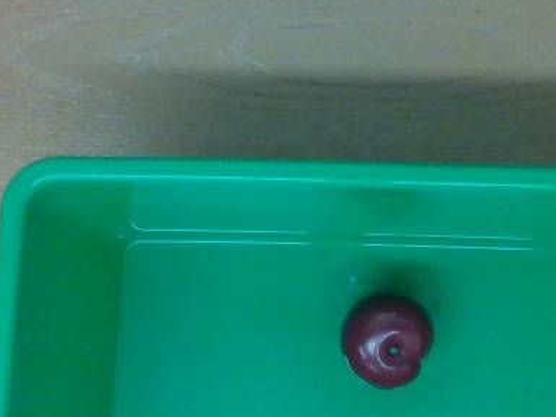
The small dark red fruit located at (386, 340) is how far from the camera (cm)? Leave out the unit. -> 48.0
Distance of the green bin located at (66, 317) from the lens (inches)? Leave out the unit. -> 18.3
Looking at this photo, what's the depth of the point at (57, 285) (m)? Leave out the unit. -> 0.452
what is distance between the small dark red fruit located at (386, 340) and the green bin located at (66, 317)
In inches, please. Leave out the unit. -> 6.6
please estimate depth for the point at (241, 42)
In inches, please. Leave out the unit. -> 21.7
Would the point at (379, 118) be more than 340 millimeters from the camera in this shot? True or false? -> true
